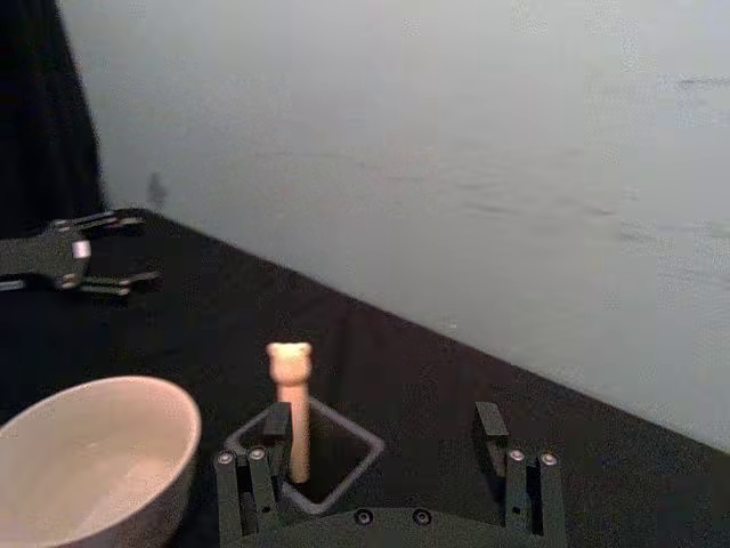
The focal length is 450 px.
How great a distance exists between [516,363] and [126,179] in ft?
2.63

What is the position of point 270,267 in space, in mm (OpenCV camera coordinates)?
(-134, -10, 662)

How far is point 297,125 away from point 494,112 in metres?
0.26

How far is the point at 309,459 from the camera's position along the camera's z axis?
0.27 metres

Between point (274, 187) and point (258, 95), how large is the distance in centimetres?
12.2

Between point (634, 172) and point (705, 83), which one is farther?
point (634, 172)

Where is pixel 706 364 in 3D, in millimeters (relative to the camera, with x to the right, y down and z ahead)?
(293, 77, 379)

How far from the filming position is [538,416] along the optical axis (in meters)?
0.42

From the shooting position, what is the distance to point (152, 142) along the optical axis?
779 mm

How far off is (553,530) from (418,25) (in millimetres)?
433

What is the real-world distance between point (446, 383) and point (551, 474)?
0.33m

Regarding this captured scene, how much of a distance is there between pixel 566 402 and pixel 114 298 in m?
0.43

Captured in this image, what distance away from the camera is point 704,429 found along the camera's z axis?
0.40m

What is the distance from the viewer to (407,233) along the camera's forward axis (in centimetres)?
51.9

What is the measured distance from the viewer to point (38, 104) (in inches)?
32.40

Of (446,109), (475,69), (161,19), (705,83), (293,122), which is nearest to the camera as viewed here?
(705,83)

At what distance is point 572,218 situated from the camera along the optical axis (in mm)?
402

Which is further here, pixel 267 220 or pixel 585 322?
pixel 267 220

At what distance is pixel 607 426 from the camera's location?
1.337 feet

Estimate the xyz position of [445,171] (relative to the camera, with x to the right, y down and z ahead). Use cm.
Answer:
(8.6, -10.5, 46.3)

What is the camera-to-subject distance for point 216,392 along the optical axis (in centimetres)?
43.4

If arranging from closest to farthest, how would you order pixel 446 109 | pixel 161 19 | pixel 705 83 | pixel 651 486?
pixel 705 83, pixel 651 486, pixel 446 109, pixel 161 19

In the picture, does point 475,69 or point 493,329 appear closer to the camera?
point 475,69
